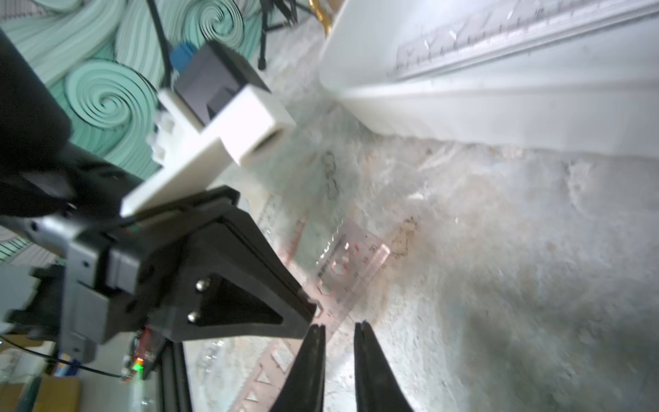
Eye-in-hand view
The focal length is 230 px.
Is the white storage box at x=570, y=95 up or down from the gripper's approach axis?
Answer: up
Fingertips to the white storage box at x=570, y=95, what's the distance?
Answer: 0.120 meters
